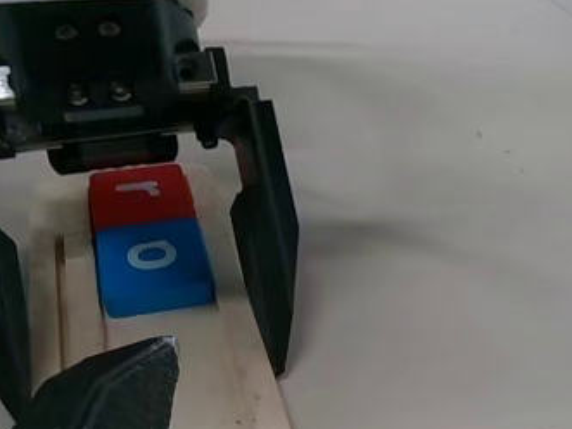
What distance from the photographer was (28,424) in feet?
0.232

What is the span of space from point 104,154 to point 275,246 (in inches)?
2.25

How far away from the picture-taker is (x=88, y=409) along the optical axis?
73mm

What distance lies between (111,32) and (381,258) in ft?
0.339

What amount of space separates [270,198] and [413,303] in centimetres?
5.6

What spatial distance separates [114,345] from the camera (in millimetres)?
188

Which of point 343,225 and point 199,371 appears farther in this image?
point 343,225

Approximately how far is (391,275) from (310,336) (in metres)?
0.037

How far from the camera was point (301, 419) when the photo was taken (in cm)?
17.1

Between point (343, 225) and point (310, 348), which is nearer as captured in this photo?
point (310, 348)

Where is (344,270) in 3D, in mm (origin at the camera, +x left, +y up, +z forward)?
(-19, -18, 216)

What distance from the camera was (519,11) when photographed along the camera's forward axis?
40.0cm

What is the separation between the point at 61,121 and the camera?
0.178 metres

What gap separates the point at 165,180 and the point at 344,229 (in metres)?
0.062

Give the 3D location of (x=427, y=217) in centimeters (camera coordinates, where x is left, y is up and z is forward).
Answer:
(-5.0, -0.1, 23.9)

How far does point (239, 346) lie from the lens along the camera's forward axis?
0.186m

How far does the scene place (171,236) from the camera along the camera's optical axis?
211mm

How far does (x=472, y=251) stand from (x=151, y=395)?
0.156 m

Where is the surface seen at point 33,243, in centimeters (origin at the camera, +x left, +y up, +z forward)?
(7.9, -1.0, 22.4)

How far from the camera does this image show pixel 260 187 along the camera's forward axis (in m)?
0.185
